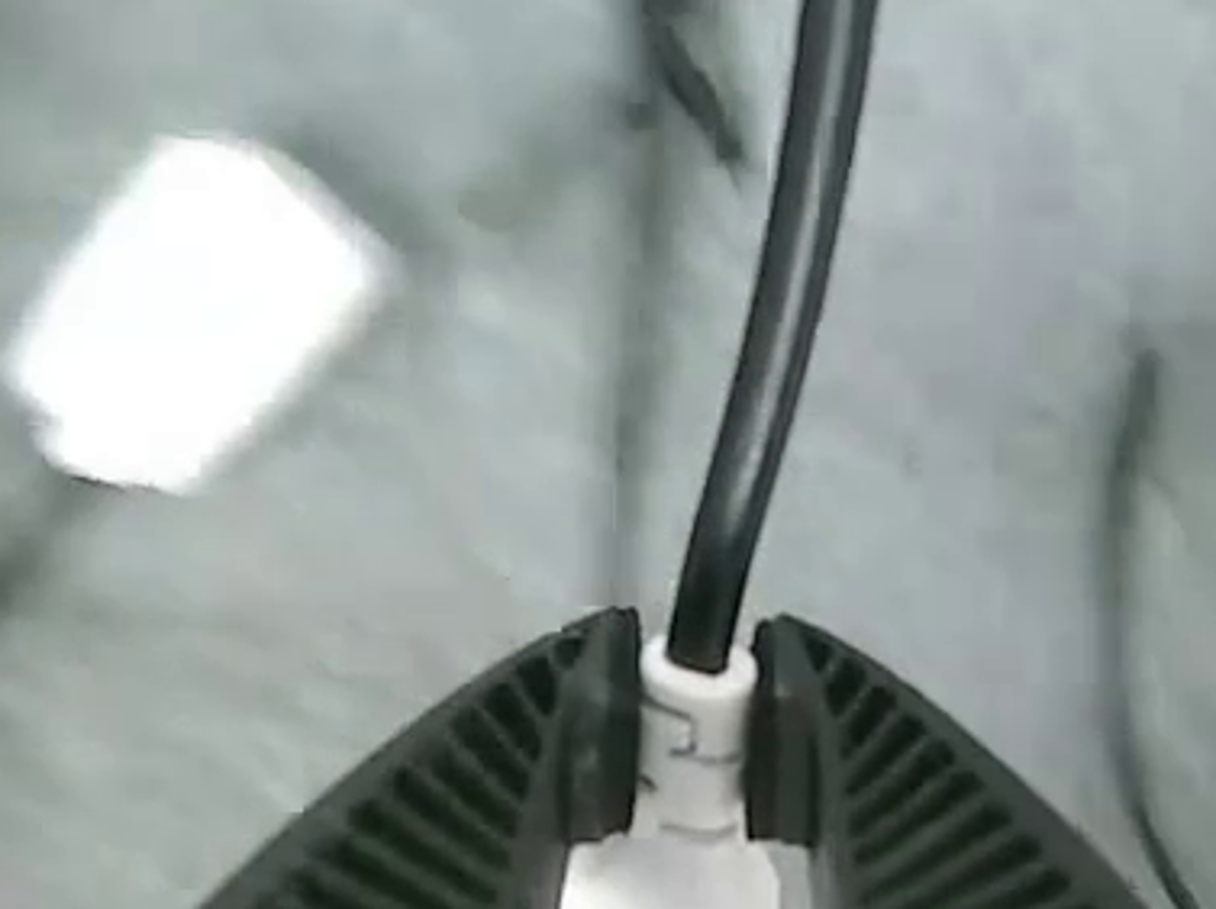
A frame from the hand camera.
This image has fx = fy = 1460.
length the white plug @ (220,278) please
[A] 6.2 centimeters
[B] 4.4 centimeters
A

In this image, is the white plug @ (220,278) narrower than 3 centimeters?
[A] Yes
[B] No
B

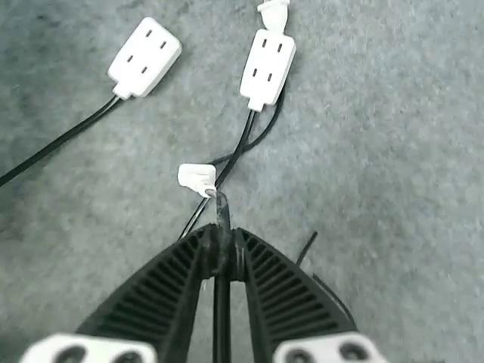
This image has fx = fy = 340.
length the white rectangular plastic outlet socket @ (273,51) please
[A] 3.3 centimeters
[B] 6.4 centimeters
B

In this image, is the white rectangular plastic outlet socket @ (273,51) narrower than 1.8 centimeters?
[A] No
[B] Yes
A

